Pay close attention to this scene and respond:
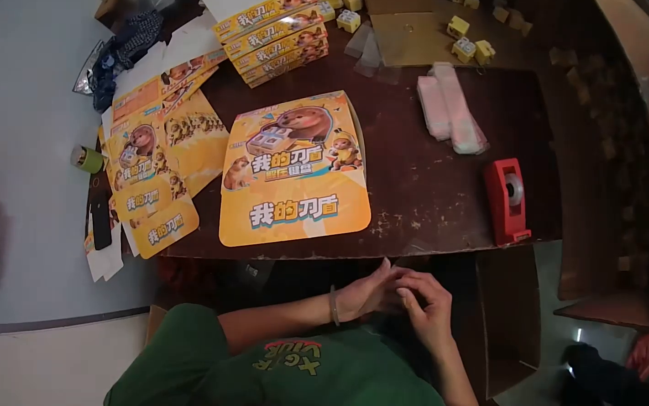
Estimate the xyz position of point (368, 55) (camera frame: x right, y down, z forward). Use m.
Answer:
(0.110, -0.327, 0.566)

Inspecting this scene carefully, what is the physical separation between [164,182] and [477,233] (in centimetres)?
67.7

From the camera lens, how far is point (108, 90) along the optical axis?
0.57 metres

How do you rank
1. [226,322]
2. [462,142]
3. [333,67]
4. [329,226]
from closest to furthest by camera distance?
[329,226] < [226,322] < [462,142] < [333,67]

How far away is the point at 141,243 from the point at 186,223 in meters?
0.14

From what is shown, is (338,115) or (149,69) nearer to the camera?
(338,115)

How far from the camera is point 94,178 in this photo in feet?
2.06

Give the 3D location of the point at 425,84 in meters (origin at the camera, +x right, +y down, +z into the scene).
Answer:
(0.215, -0.240, 0.518)

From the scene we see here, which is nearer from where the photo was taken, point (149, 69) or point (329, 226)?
point (329, 226)

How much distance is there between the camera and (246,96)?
627 mm

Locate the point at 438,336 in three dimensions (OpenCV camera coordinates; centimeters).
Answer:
(17.7, 19.4, 36.1)

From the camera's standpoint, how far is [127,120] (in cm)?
59.5

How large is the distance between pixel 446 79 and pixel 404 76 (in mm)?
95

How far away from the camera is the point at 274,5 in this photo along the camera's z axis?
0.40 m

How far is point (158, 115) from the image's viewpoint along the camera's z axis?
0.58 meters

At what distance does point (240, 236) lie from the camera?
34.3cm

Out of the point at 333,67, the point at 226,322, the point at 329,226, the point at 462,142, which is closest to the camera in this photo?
the point at 329,226

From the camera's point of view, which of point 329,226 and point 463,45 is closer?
point 329,226

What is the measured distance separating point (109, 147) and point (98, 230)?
0.24 meters

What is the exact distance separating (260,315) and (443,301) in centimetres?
28.0

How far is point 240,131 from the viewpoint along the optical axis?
1.447 ft

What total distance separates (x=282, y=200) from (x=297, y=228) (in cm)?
4.5

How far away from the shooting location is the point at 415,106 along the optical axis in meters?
0.54
